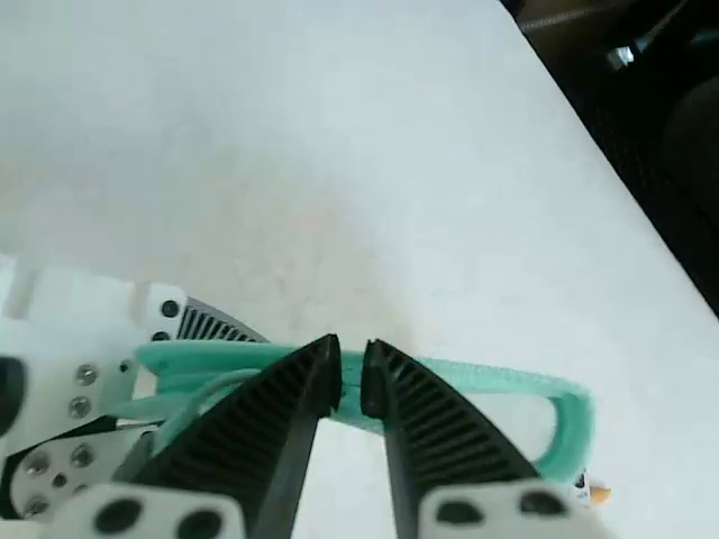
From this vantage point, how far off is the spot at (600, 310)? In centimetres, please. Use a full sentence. The distance between the lens and the spot at (600, 310) is 42.2 centimetres.
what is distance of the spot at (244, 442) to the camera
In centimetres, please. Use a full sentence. From the viewpoint of this photo, the spot at (244, 442) is 9.1 centimetres away.
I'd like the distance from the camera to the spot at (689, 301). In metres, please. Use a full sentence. The spot at (689, 301) appears at a camera distance of 0.452 metres.
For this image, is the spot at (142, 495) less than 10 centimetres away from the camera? yes
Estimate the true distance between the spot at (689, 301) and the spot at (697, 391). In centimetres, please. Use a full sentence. Measured in 3D, the distance from the spot at (689, 301) to the spot at (697, 391) is 7.9 centimetres.
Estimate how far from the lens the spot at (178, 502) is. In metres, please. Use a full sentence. In camera coordinates, the spot at (178, 502) has a depth of 0.073 metres.
